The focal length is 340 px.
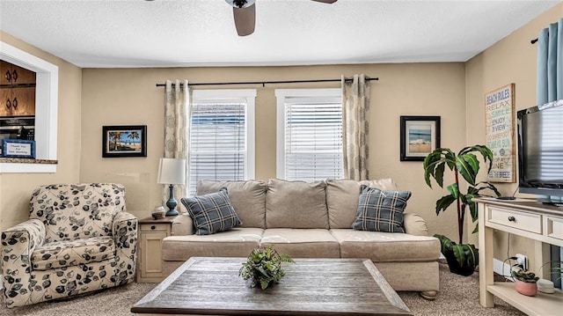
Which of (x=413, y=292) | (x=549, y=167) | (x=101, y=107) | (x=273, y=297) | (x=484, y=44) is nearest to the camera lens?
(x=273, y=297)

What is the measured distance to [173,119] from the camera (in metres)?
4.21

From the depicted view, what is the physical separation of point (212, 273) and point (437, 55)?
11.4ft

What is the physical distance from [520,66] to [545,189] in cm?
152

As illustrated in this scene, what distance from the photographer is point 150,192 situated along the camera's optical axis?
169 inches

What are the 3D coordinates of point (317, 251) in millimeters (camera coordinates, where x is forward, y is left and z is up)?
(2879, -303, -792)

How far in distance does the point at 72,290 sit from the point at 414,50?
4.11m

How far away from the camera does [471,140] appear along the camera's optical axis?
4102 mm

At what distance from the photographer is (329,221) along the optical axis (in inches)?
140

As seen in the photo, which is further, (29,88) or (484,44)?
(29,88)

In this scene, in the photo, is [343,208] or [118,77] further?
[118,77]

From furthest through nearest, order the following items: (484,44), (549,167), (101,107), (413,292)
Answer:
(101,107) > (484,44) > (413,292) > (549,167)

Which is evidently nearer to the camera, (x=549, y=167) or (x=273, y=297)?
(x=273, y=297)

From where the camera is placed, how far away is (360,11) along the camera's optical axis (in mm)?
2859

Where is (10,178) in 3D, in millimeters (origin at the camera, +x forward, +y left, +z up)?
(3318, 2650, -198)

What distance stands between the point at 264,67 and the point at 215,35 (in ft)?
3.48

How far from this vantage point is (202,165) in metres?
4.32

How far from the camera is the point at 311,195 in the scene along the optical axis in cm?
361

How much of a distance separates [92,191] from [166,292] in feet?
7.64

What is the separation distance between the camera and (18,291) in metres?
2.62

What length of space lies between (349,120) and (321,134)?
15.6 inches

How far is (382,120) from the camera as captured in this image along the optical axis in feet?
13.9

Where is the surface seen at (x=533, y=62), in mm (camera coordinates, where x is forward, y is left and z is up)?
(3053, -2271, 864)
